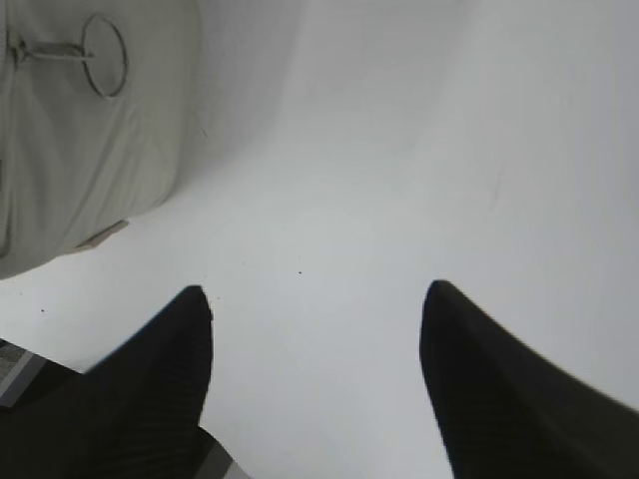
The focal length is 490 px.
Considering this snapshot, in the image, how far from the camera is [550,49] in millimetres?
214

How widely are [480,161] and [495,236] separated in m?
0.038

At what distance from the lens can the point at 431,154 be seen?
23.7 centimetres

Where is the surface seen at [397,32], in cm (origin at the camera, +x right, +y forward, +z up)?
(3.5, 22.4, 8.6)

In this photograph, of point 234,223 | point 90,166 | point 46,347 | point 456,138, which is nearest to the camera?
point 90,166

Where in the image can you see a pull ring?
(106, 56)

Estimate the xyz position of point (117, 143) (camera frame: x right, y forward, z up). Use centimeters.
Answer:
(-8.8, 21.3, 3.4)

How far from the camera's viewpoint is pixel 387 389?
28.1 centimetres

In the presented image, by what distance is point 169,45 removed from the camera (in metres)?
0.234

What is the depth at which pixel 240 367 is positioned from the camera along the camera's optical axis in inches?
11.73

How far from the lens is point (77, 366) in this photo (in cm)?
32.5

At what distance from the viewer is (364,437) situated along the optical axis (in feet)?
0.966

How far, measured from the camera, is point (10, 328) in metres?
0.327

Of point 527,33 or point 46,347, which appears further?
point 46,347

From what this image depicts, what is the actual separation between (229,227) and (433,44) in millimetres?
140

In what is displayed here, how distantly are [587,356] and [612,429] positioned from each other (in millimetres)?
216

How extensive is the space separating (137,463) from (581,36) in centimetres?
22.5

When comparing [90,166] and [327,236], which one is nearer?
[90,166]
